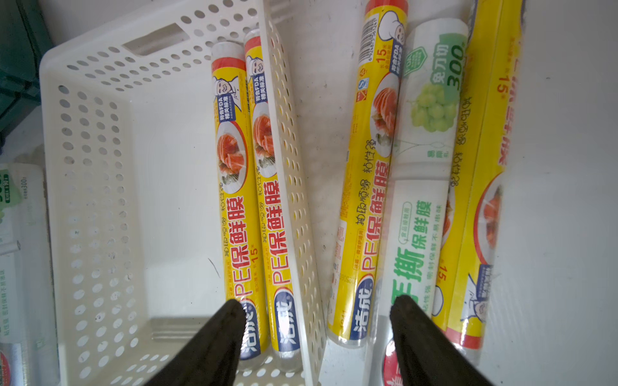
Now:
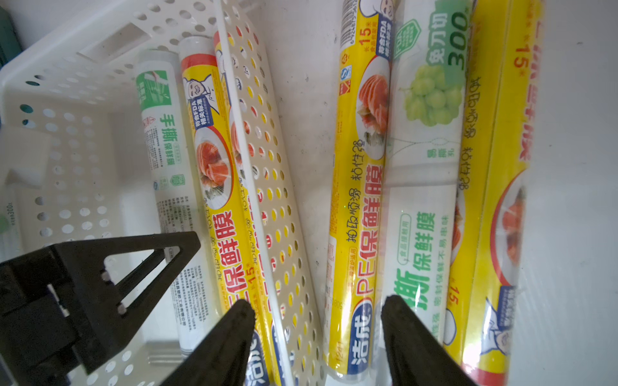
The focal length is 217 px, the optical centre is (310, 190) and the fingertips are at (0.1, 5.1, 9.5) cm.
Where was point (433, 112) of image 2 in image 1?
[433, 121]
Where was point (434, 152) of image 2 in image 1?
[433, 153]
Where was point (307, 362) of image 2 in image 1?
[312, 328]
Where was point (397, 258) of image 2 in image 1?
[399, 238]
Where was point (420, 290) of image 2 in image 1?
[416, 265]
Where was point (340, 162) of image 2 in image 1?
[353, 157]
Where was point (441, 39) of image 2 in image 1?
[442, 64]
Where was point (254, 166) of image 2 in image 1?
[282, 157]
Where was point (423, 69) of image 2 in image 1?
[427, 86]
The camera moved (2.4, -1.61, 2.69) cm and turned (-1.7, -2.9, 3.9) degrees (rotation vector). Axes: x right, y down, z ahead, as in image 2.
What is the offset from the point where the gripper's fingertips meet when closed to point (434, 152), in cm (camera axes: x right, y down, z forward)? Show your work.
Same point in image 1: (433, 153)
Lens distortion: small
Without the rotation = (433, 153) rotated by (1.7, 2.9, -3.9) degrees = (446, 136)
Disparity in y = 136 − 152 = -16 px
Pixels from centre = 136 − 190 = -54 px
Depth = (focal length × move down − pixels from centre × move ahead) ÷ disparity = (217 × (-1.61) − (-54) × 2.69) ÷ (-16) = (-349.37 − (-145.26)) ÷ (-16) = -204.11 ÷ (-16) = 12.8 cm
Right of the camera ≈ 7.3 cm
Down from the camera ≈ -2.0 cm
From the fingertips = (right, down, depth) − fingertips = (7.3, -2.0, 12.8) − (0.1, 5.1, 9.5) = (7.2, -7.1, 3.3) cm
Is that point where the fingertips would close? no
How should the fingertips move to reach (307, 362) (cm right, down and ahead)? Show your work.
Same point in image 1: (312, 328)
Lens distortion: small
Without the rotation = (312, 328) rotated by (1.7, 2.9, -3.9) degrees = (332, 319)
Disparity in y = 319 − 362 = -43 px
Pixels from centre = 319 − 190 = 129 px
Depth = (focal length × move down − pixels from centre × move ahead) ÷ disparity = (217 × (-1.61) − 129 × 2.69) ÷ (-43) = (-349.37 − 347.01) ÷ (-43) = -696.38 ÷ (-43) = 16.2 cm
Right of the camera ≈ -0.2 cm
Down from the camera ≈ 12.0 cm
From the fingertips = (right, down, depth) − fingertips = (-0.2, 12.0, 16.2) − (0.1, 5.1, 9.5) = (-0.3, 6.9, 6.7) cm
Is that point where the fingertips would close? no
